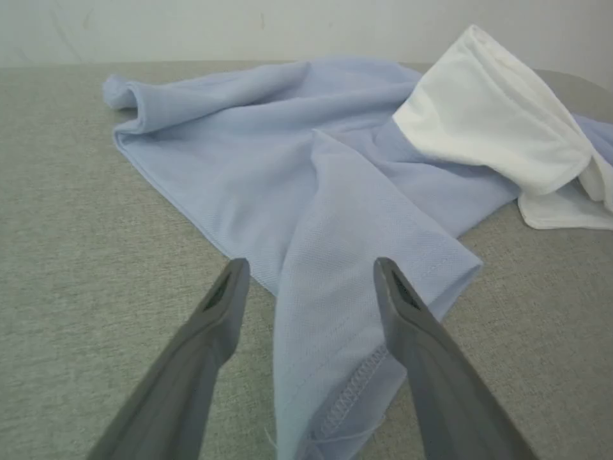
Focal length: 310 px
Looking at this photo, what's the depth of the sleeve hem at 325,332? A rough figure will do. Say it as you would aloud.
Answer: One hundred twenty-five millimetres.
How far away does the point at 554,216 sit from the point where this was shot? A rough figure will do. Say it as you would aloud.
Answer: Two hundred fifteen millimetres.
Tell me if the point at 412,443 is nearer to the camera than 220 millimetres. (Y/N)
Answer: Y.
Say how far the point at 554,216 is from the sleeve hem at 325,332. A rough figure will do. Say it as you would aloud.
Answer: Two hundred millimetres.
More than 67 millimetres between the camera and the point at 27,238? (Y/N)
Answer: Y.
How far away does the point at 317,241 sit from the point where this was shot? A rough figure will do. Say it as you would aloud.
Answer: One hundred forty-eight millimetres.
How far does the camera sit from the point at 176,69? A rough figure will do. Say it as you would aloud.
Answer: Three hundred sixteen millimetres.
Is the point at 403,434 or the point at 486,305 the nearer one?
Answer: The point at 403,434.
